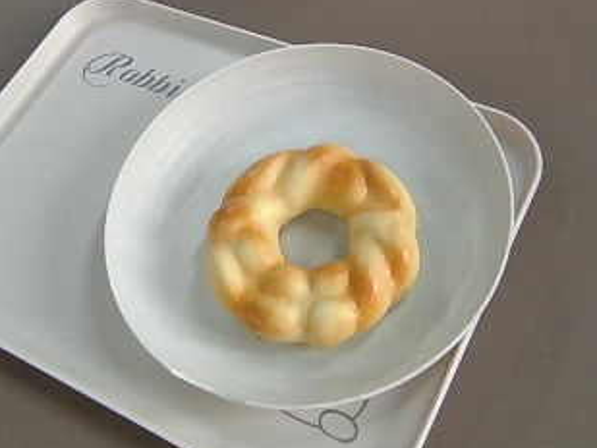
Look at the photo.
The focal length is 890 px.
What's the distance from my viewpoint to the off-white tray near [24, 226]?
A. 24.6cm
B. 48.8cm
B
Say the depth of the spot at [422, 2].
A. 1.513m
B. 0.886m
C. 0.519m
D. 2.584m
C
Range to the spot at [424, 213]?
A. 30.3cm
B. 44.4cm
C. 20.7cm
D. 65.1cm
B
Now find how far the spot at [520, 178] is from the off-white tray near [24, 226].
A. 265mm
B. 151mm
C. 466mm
A
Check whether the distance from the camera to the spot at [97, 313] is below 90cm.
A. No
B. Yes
B
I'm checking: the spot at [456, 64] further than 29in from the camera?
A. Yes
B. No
B
